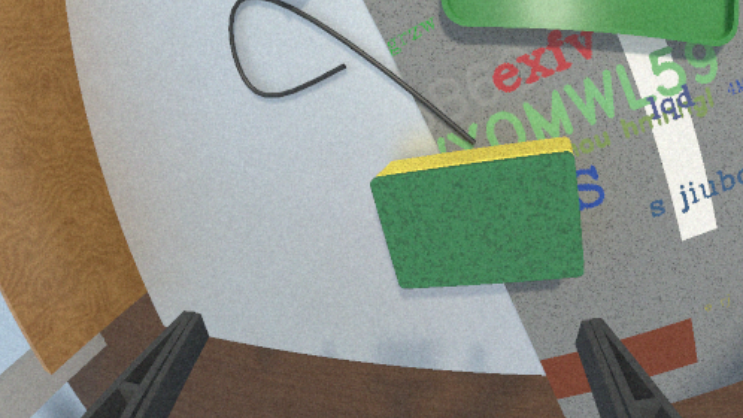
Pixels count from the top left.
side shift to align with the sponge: 36 mm right.
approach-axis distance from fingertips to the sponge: 107 mm.
